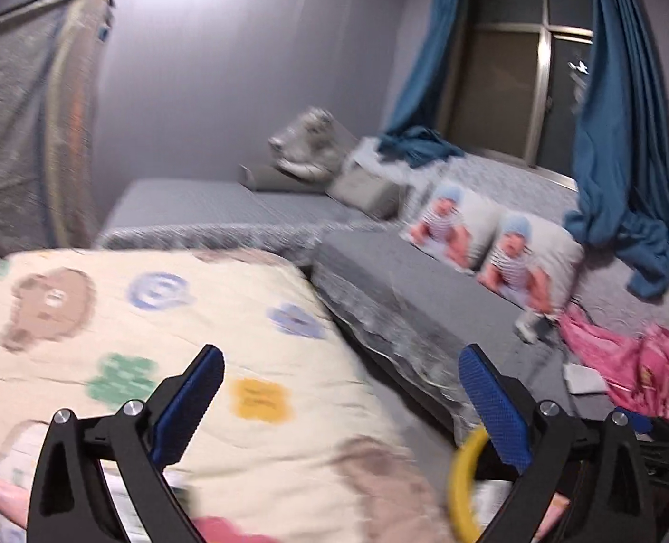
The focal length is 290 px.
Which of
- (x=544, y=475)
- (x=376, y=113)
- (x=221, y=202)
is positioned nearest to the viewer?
(x=544, y=475)

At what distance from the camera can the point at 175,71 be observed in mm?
1323

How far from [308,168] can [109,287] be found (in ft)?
5.47

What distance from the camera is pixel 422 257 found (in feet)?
3.91

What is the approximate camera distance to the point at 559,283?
0.85 m

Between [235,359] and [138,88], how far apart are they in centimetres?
190.7

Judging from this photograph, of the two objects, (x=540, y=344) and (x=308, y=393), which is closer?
(x=308, y=393)

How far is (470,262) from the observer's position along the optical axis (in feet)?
3.74

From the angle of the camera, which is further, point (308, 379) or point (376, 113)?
point (376, 113)

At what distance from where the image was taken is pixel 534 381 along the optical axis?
1.874 feet

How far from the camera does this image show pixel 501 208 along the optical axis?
3.729 ft

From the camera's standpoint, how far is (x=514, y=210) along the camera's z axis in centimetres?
107.3

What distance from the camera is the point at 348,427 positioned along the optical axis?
0.27m

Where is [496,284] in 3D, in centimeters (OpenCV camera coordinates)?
(62.6, 5.2, 101.0)

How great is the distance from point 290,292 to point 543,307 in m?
0.92

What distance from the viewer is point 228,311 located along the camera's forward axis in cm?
40.3

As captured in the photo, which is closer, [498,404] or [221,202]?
[498,404]

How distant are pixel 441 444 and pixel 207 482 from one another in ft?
2.94

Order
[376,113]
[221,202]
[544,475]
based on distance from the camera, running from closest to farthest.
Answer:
[544,475]
[221,202]
[376,113]

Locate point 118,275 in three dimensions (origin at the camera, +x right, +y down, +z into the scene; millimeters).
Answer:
(-389, 10, 420)

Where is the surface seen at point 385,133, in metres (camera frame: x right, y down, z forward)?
(0.318, -0.868, 1.676)

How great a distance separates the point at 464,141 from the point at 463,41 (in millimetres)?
883

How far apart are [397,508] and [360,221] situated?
1.40 meters
